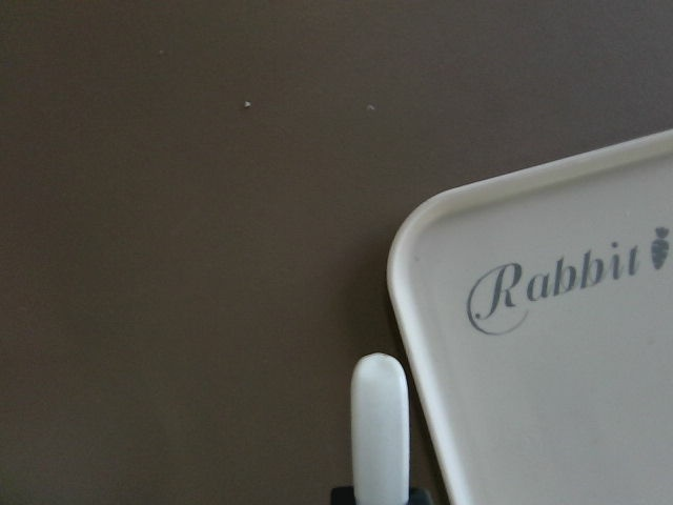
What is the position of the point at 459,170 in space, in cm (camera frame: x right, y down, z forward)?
(5.1, -3.3, 20.3)

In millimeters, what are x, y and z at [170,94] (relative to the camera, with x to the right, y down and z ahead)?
(-71, -67, 206)

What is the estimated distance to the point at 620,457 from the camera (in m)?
0.201

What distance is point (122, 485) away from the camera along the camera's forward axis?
0.694 ft

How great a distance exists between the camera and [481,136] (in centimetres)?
20.2

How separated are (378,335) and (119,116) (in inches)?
5.68

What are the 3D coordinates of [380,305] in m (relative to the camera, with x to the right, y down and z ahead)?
(0.018, 0.023, 0.205)

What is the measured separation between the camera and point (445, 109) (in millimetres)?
202

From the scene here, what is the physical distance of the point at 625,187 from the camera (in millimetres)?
198

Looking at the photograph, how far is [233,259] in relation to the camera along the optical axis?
20.7 cm

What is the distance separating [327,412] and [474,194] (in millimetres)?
110

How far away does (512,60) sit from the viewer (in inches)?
7.90

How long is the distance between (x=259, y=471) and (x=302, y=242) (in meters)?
0.100

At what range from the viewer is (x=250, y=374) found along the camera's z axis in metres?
0.208

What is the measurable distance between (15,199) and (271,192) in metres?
0.112

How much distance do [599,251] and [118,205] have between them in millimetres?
203

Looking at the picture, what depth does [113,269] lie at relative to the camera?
20.9 centimetres

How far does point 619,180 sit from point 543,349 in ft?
0.249
